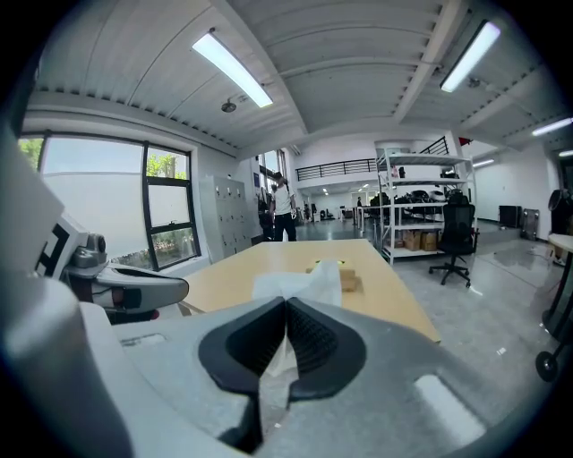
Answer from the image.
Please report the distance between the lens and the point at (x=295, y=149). around 5.040 meters
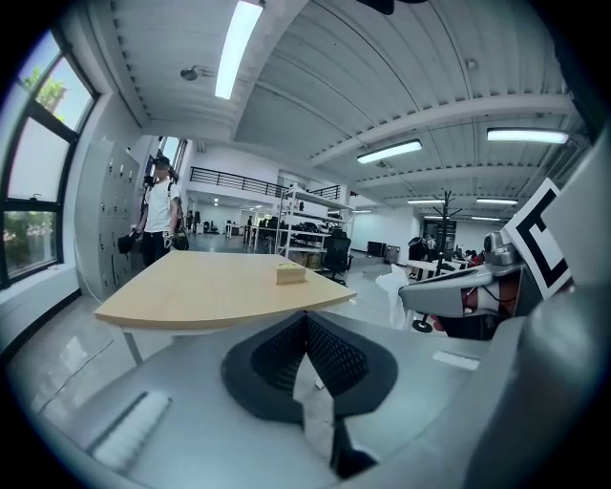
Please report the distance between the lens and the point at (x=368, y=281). around 3.257 meters
